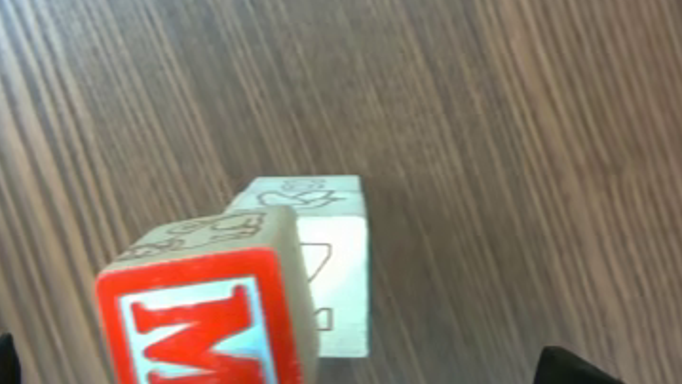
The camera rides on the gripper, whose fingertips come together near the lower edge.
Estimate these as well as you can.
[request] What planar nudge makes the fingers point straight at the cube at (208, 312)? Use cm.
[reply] 1.0 cm to the left, 1.1 cm up
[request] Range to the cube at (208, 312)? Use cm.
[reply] 9.2 cm
